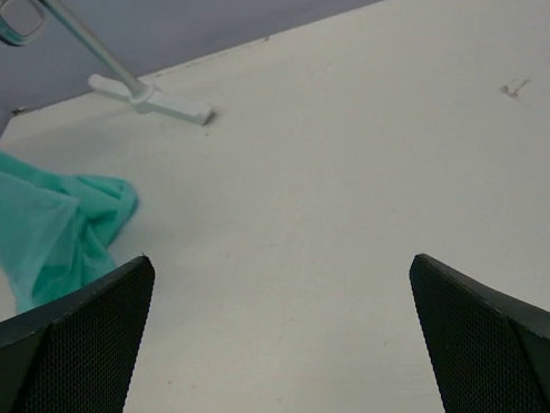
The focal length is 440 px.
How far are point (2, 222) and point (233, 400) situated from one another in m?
0.311

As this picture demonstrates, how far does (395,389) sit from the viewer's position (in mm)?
402

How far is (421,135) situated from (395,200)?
98 millimetres

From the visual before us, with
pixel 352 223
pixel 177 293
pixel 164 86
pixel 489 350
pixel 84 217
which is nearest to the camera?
pixel 489 350

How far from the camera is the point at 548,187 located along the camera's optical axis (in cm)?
44.1

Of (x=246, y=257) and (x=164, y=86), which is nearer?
(x=246, y=257)

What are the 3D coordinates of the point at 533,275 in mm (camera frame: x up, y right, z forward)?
(-65, 244, 404)

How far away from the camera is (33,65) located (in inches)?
36.99

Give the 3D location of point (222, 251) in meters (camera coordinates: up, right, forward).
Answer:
(-0.058, -0.068, 0.571)

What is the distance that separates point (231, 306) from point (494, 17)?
52.7 cm

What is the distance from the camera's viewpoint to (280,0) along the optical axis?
76.9 cm

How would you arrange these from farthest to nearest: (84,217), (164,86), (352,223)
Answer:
(164,86), (84,217), (352,223)

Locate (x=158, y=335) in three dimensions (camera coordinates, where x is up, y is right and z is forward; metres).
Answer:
(-0.158, -0.143, 0.540)

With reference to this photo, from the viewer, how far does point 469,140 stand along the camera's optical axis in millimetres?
508

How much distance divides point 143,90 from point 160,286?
1.293 ft

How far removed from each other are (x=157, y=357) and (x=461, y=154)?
0.431m

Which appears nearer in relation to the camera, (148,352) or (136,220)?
(148,352)

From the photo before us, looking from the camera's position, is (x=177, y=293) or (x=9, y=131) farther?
(x=9, y=131)

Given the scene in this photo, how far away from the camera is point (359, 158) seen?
55.9 cm

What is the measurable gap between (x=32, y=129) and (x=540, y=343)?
106.7 cm

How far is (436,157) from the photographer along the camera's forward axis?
0.514 meters

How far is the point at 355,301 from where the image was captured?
462mm

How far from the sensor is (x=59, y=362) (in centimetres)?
8.8
